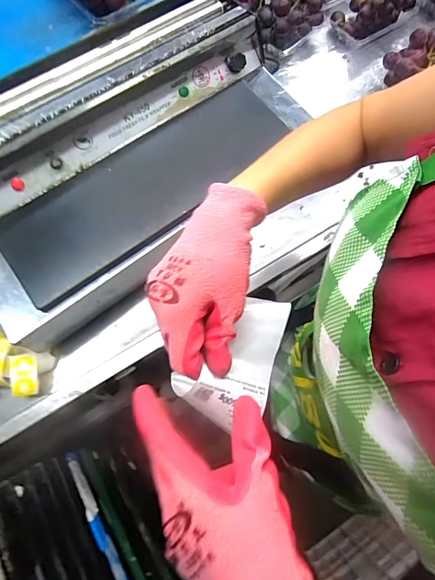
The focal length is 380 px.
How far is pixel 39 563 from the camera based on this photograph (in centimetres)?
37.7

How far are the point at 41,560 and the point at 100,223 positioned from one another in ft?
1.107

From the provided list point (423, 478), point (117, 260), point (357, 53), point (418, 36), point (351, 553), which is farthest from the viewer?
point (351, 553)

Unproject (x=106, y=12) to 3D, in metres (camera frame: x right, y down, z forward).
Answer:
(-0.142, -0.357, 0.445)

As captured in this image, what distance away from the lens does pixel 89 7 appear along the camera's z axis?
442 millimetres

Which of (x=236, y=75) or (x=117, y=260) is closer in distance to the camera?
(x=117, y=260)

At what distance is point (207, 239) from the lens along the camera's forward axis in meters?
0.254

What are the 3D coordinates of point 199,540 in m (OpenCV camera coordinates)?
(-0.010, 0.134, 0.224)

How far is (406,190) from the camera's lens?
0.213 m

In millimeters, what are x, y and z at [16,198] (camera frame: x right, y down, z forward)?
(-246, -114, 453)

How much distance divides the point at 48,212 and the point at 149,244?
0.126 metres

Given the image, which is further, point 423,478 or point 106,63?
point 106,63

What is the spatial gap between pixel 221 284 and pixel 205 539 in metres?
0.141

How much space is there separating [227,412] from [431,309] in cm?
15.7

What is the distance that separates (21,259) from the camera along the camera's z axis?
1.411 feet

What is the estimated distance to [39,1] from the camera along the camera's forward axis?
1.571 ft

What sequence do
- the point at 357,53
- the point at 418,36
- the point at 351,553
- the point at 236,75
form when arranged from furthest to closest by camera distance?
the point at 351,553 > the point at 357,53 > the point at 418,36 > the point at 236,75

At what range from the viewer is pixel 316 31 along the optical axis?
66.3 cm

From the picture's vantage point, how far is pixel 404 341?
0.683 ft

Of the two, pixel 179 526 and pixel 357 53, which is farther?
pixel 357 53

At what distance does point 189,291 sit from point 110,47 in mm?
400

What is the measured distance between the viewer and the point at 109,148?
1.571 ft

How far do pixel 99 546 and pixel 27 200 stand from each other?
439mm
